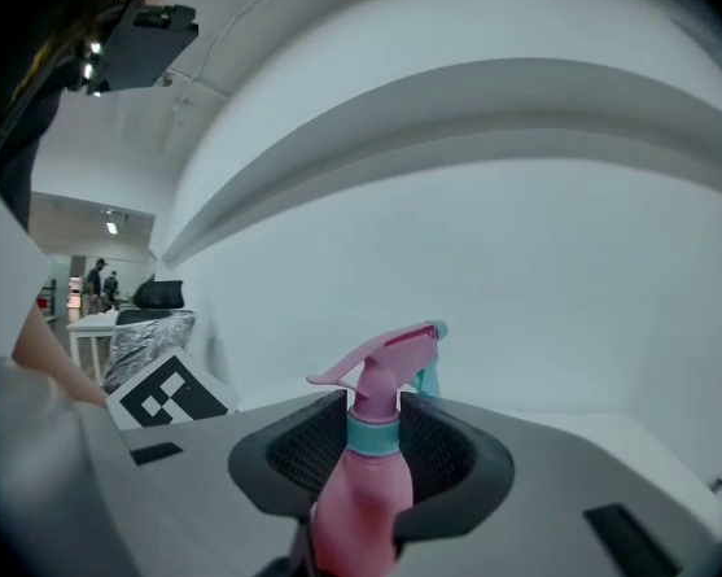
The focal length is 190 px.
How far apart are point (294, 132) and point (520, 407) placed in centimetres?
88.6

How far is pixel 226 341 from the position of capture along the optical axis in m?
0.916

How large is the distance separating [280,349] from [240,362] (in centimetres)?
36.0

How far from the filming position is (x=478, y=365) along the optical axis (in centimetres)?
34.5

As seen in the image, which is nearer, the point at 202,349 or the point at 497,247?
the point at 497,247

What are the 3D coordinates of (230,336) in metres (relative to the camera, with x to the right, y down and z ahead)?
(-0.667, 0.238, 0.889)

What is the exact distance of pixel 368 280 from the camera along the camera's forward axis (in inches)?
19.24

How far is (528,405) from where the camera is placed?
0.281m

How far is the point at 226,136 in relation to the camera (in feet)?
2.975

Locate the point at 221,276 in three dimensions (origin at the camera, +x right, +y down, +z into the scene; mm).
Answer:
(-787, -69, 986)

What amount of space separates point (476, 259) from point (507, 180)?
193mm

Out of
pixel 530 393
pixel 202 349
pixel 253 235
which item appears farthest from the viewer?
pixel 202 349

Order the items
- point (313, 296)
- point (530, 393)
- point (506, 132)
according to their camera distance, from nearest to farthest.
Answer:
point (530, 393), point (506, 132), point (313, 296)

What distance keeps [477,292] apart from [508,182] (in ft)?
0.825

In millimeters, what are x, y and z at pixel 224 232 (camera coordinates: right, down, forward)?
(-796, -326, 1012)

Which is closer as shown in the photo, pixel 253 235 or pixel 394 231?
pixel 394 231

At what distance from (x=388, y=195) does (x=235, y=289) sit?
822 millimetres

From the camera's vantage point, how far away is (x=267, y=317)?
2.324 feet

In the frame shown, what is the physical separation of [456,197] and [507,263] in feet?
0.594

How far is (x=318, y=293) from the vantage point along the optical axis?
57.6cm

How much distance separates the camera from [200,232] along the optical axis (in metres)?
1.238

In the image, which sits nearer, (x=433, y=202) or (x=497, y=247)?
(x=497, y=247)

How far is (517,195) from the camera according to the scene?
1.031 ft
